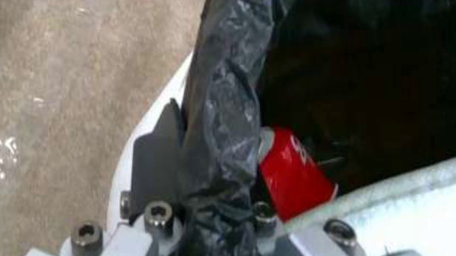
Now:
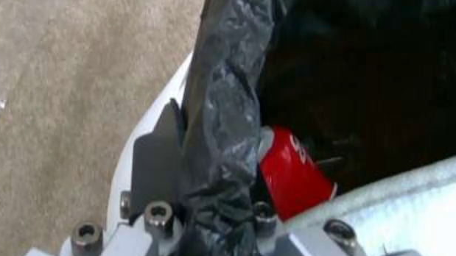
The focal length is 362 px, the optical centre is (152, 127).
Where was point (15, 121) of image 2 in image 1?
[67, 124]
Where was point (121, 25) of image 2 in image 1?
[150, 48]
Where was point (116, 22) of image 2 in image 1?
[145, 45]
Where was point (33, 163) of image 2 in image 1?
[83, 158]
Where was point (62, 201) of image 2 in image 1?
[107, 189]
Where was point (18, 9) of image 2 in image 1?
[66, 34]
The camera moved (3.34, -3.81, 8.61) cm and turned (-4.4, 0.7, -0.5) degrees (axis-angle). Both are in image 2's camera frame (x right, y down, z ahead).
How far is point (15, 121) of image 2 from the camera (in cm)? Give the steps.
Same point in image 1: (67, 124)
Lens distortion: small
With the camera's turn undone = (67, 124) rotated by (4.4, -0.7, 0.5) degrees = (62, 95)
Shift in x = 62 − 15 = 47 px
Pixels from centre = 62 − 152 = -90 px
Depth = (focal length × move right − pixels from centre × move ahead) / shift = (362 × 3.34 − (-90) × 8.61) / 47 = (1209.08 − (-774.9)) / 47 = 1983.98 / 47 = 42.2 cm
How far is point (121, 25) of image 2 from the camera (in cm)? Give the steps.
Same point in image 1: (150, 48)
Lens distortion: small, but non-square pixels can throw off triangulation
Depth by eye ≈ 50.8 cm
